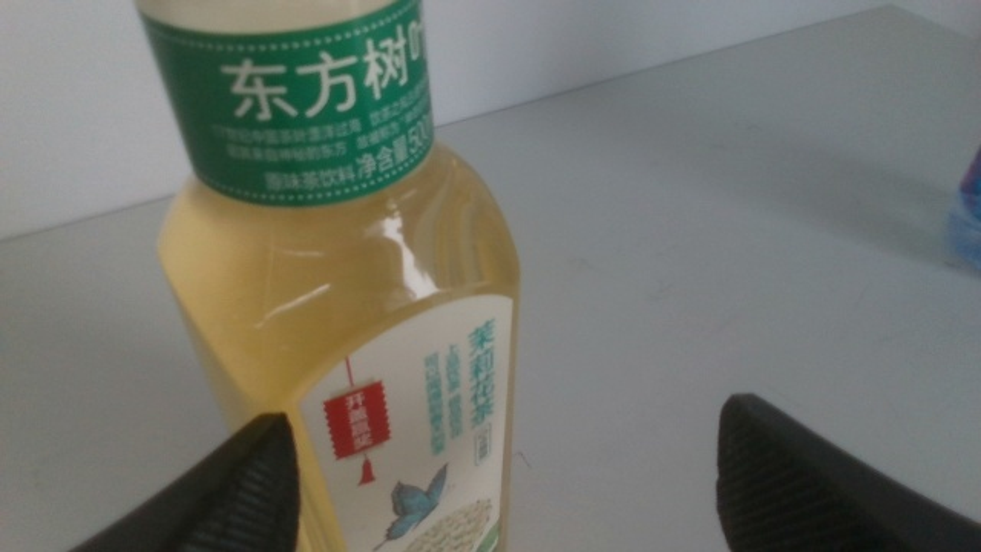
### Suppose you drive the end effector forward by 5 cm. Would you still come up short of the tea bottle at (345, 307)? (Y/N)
N

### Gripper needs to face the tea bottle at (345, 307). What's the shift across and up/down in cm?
3.2 cm to the left, 1.7 cm up

